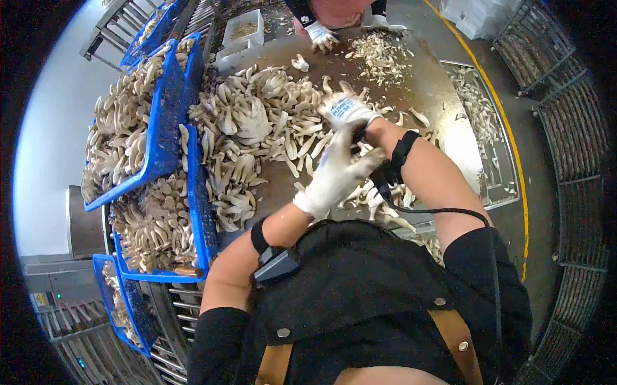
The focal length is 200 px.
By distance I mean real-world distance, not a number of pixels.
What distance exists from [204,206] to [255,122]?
31.0 cm

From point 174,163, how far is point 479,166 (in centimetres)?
102.3

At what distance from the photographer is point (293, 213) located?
275 mm

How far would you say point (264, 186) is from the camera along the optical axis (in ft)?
2.031

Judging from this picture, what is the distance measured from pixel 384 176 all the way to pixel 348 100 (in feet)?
0.596

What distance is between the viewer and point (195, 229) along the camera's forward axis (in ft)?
1.454

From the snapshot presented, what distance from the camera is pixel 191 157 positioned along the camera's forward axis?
0.482 meters

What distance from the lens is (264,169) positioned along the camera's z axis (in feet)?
2.030

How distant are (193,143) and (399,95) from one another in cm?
69.4

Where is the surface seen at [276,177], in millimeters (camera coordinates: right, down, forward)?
(-123, -67, 620)

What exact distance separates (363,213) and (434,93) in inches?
21.13

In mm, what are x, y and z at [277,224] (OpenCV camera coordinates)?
(-53, 37, 275)

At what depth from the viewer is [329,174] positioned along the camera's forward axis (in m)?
0.268

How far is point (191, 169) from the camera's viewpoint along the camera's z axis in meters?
0.476

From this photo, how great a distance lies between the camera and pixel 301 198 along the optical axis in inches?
11.19

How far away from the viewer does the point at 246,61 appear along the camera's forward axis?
2.249ft

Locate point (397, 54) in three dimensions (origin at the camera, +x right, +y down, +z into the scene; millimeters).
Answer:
(340, -594, 599)
